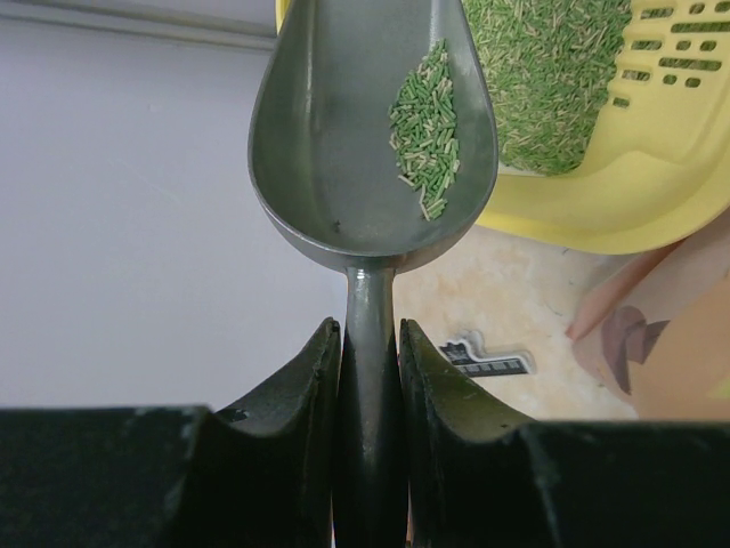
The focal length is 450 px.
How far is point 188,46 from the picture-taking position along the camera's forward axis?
2.066 feet

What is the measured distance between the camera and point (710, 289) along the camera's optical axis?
0.667ft

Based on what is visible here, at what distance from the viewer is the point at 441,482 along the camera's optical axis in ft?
0.22

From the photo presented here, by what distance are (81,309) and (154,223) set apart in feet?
0.44

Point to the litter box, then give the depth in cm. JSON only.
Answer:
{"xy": [638, 200], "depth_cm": 19.5}

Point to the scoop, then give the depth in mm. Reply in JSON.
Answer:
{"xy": [343, 148], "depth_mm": 174}

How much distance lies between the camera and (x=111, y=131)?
565 millimetres

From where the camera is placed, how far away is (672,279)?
22.2 centimetres

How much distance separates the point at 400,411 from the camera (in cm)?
11.6

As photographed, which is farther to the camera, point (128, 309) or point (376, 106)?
point (128, 309)

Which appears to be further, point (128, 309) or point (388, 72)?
point (128, 309)

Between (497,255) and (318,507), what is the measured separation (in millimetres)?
337

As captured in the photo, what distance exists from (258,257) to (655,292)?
50.4cm

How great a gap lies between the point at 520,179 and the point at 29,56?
61.5cm

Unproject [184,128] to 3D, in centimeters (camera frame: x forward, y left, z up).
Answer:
(61.0, 25.7, 20.1)

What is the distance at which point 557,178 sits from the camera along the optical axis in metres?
0.22

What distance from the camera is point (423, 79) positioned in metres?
0.18

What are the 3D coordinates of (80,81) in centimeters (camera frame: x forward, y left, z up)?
(55.6, 36.7, 24.4)

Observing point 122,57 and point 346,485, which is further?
point 122,57
